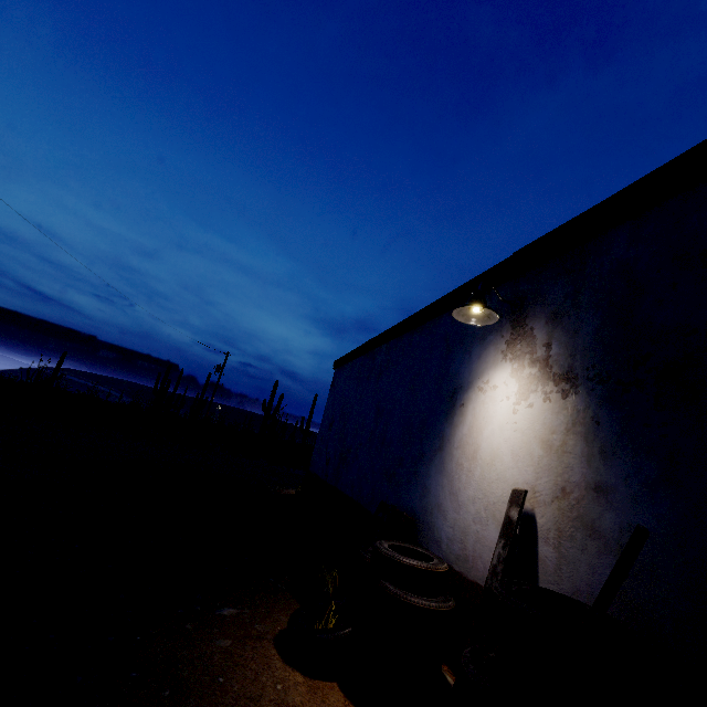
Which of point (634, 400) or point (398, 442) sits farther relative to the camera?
point (398, 442)

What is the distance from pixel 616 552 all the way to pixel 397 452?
135 inches

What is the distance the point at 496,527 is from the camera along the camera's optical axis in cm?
320

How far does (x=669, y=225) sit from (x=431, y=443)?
324cm

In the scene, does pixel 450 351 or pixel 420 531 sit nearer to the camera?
pixel 420 531

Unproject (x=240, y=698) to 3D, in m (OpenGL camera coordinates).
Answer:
(-0.73, -2.21, -2.27)

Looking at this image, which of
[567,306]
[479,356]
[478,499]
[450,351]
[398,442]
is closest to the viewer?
[567,306]

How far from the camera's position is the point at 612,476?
2396mm

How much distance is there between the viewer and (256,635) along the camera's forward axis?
305 centimetres

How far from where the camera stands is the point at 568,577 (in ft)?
8.10

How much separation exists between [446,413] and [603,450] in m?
2.11

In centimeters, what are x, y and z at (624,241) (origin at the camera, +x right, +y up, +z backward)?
(220, 91, -286)

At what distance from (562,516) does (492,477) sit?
83cm

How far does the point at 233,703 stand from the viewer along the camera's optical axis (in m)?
2.21

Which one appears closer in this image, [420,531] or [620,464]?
[620,464]

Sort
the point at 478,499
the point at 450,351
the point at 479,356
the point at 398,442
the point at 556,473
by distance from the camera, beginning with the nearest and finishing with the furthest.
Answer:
the point at 556,473 < the point at 478,499 < the point at 479,356 < the point at 450,351 < the point at 398,442

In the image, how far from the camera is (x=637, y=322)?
2.56 meters

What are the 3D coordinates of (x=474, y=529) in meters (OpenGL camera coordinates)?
(1.18, -1.72, -3.45)

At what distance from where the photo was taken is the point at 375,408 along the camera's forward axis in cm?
699

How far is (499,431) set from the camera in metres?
3.54

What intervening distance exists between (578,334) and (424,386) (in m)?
2.54

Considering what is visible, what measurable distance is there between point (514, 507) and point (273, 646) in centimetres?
232

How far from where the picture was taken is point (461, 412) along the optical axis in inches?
167
